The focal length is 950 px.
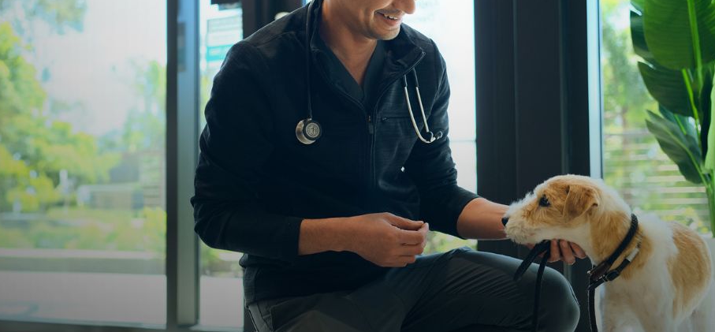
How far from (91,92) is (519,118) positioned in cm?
198

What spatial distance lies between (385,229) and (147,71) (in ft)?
8.42

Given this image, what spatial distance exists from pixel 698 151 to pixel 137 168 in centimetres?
232

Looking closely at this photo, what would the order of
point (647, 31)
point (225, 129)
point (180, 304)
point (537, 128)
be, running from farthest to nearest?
1. point (180, 304)
2. point (537, 128)
3. point (647, 31)
4. point (225, 129)

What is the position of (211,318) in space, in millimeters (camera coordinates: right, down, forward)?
(-573, 599, 3760)

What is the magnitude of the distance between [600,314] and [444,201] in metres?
0.44

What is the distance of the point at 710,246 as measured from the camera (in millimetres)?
2338

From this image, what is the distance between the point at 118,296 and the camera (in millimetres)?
4012

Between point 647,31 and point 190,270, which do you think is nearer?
point 647,31

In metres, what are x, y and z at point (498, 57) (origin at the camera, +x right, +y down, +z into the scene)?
(0.47, -0.36, 3.14)

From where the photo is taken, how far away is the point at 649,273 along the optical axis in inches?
65.2

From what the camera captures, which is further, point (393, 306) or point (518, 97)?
point (518, 97)

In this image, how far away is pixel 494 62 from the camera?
3.16 m

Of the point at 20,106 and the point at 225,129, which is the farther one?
the point at 20,106

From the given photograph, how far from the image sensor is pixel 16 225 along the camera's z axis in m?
4.31

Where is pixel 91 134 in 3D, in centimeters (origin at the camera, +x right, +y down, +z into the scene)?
(-114, -14, 413)

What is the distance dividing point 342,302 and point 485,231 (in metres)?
0.35

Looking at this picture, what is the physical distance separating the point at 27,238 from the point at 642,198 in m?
2.72

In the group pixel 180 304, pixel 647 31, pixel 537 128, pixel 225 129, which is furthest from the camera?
pixel 180 304

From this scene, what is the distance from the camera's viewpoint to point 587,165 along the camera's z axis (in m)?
3.03

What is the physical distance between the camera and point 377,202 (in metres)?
1.93

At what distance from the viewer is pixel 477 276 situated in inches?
77.1

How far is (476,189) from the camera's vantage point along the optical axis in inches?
126
